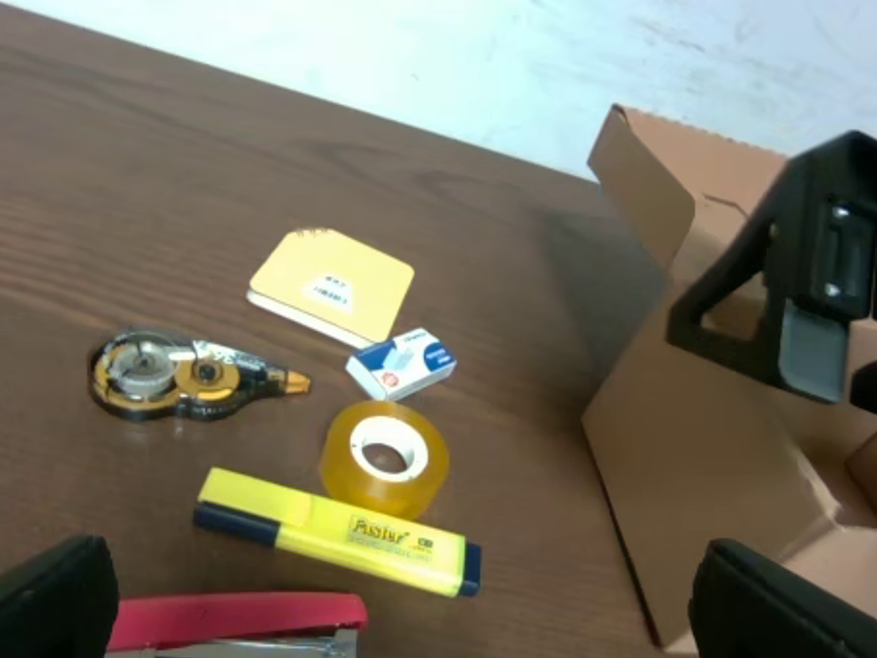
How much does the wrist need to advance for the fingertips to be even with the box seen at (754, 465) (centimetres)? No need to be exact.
11cm forward.
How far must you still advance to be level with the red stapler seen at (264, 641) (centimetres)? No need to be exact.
Close to 7cm.
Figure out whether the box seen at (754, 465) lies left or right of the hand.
Should be right.
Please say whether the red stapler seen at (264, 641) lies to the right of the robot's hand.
No
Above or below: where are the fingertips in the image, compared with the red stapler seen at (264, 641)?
In the image, the fingertips are above the red stapler seen at (264, 641).
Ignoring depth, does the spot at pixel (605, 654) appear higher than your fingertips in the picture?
No.
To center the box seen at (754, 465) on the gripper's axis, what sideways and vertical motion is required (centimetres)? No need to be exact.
It's 13cm right and 6cm down in the gripper's frame.
